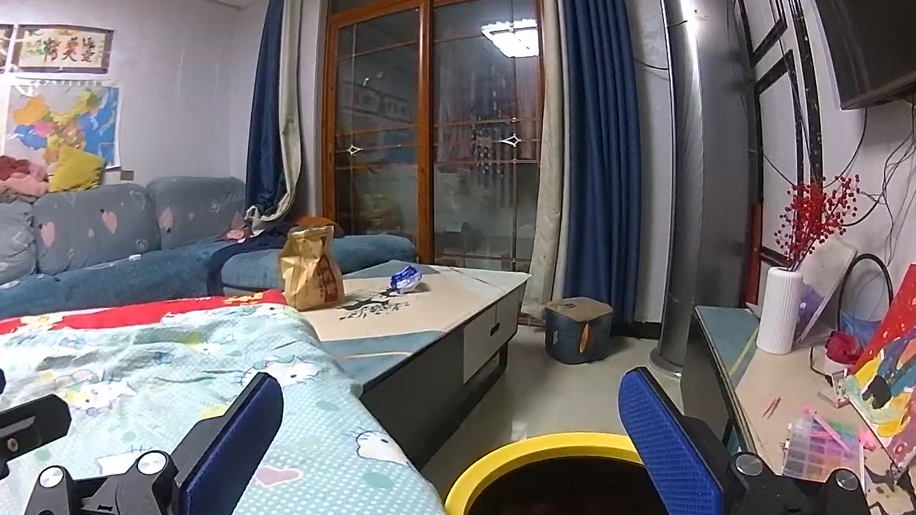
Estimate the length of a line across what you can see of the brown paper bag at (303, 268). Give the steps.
Actual size ≈ 18.0 cm
Edge pixels: (279, 273), (336, 262)
Size in the image = √((336 − 279)² + (273 − 262)²) = 58 px
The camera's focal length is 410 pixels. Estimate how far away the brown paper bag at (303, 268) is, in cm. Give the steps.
Distance from the camera = focal length × actual size / size in the image = 410 × 18.0 / 58 = 127.2 cm
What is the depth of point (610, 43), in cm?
173.7
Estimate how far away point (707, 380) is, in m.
0.80
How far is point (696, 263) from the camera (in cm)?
149.1
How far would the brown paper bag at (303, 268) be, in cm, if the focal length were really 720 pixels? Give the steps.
Distance from the camera = focal length × actual size / size in the image = 720 × 18.0 / 58 = 223.4 cm
